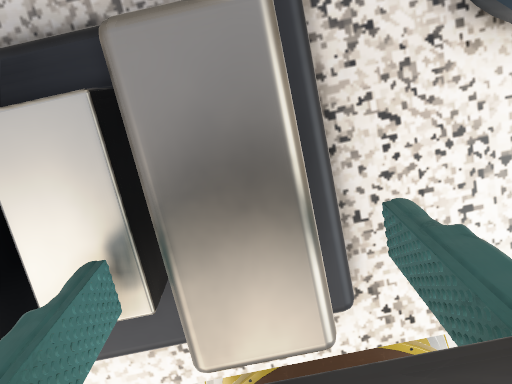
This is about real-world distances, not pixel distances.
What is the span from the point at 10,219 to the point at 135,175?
0.055 meters

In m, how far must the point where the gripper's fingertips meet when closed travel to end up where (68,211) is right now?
0.077

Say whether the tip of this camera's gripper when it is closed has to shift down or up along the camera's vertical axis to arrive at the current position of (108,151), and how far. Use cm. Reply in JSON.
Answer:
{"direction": "up", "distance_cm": 4.3}

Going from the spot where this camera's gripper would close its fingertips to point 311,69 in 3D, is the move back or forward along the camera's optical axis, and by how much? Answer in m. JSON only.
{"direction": "forward", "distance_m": 0.043}

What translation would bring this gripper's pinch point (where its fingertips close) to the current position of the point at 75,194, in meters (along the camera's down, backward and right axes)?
(-0.025, -0.003, -0.071)

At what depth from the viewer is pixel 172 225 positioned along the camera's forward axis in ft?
0.544

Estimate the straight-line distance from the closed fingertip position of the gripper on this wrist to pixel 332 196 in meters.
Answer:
0.077

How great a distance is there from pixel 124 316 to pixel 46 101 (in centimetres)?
9.6

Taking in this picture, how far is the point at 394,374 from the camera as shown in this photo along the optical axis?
0.068 metres

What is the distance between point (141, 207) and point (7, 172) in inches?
2.25

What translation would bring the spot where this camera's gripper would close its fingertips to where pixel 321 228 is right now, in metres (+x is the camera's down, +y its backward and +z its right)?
(-0.007, -0.062, 0.038)

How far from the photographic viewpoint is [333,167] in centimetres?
26.1

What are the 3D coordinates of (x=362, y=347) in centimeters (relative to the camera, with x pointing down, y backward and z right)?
(9.9, -29.1, 6.8)

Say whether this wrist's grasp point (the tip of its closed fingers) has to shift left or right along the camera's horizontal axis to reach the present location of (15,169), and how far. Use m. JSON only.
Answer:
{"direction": "left", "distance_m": 0.094}

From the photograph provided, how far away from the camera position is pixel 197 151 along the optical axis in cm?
15.9

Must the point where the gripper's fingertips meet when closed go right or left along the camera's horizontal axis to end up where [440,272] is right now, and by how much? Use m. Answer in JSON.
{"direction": "right", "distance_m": 0.053}

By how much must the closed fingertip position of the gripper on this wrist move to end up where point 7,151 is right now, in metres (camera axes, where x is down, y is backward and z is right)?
(-0.043, 0.002, -0.096)

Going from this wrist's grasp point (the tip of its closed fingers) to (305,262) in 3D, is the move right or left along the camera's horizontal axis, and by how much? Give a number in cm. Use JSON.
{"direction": "right", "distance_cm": 2.2}

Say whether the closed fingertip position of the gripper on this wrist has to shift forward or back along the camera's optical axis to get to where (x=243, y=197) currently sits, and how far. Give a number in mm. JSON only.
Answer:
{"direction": "back", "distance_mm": 20}

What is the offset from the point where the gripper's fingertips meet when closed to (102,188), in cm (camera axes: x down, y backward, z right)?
(-2.8, -0.3, -6.0)
